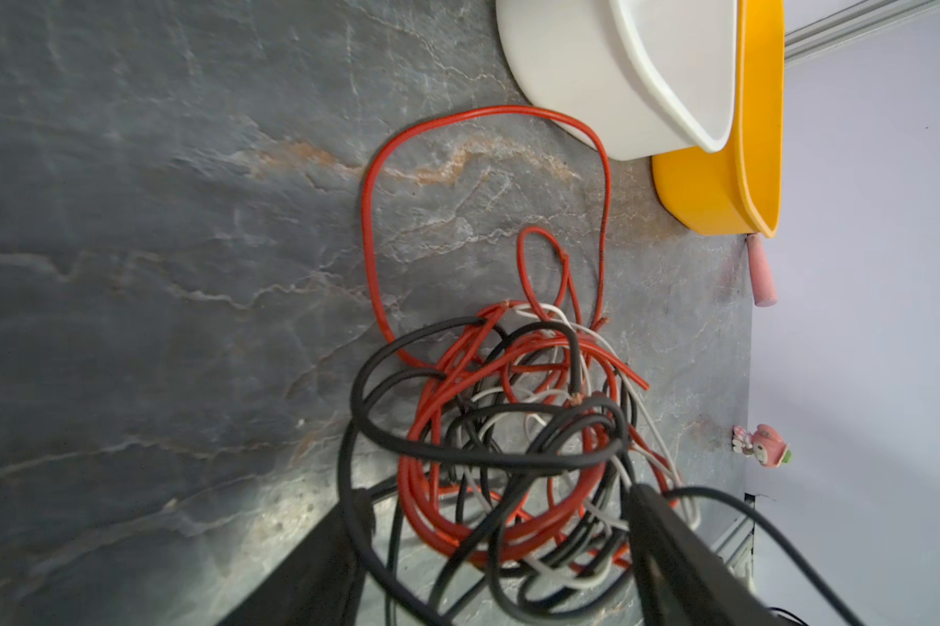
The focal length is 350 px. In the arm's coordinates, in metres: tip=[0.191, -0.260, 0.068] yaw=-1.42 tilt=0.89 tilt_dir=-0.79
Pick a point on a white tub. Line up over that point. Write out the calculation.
White tub: at (582, 71)
Going straight down, the gripper lands at: (489, 511)
Offset right in the picture ≈ 0.066 m
Offset up in the picture ≈ 0.146 m
Picture right, in the arm's axes = (cos(yaw), sin(yaw)) = (cos(-1.42), sin(-1.42)) = (0.150, -0.989)
Picture up, in the arm's axes = (-sin(yaw), cos(yaw)) = (0.989, 0.150)
Move = offset right × picture right + offset up × picture up = 0.066 × (0.150, -0.989) + 0.146 × (0.989, 0.150) = (0.154, -0.043) m
New position = tip + move = (0.191, -0.260) + (0.154, -0.043) = (0.345, -0.303) m
Distance to move = √(0.154² + (-0.043)²) = 0.160 m
Lined up before moving (within 0.02 m)? 0.160 ≥ 0.02, so no
